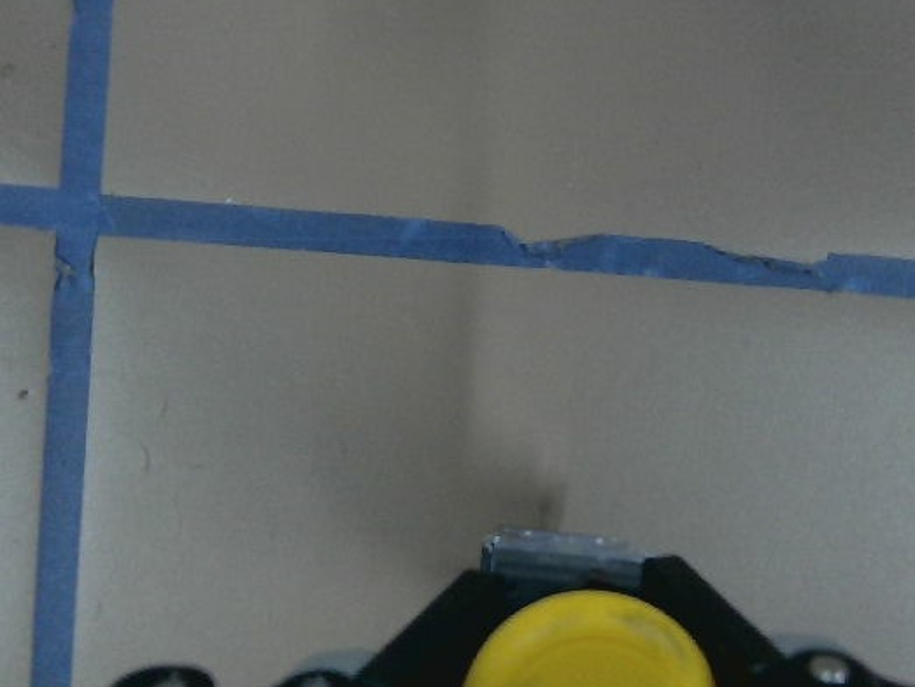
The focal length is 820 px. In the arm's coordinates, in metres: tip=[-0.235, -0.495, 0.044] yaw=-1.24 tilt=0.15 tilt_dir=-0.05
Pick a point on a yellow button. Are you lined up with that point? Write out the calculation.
Yellow button: at (591, 659)
Going straight down, the gripper lands at: (568, 598)
Gap right in the image ≈ -0.001 m
Gap up in the image ≈ 0.004 m
Image right, in the arm's axes = (cos(yaw), sin(yaw)) = (cos(-1.24), sin(-1.24)) = (0.325, -0.946)
Image up, in the arm's axes = (-sin(yaw), cos(yaw)) = (0.946, 0.325)
Move = gap right · image right + gap up · image up = -0.001 · (0.325, -0.946) + 0.004 · (0.946, 0.325) = (0.003, 0.002) m
New position = tip + move = (-0.235, -0.495) + (0.003, 0.002) = (-0.232, -0.493) m
Length of the move = √(0.003² + 0.002²) = 0.004 m
Lined up (within 0.02 m)? 0.004 < 0.02, so yes
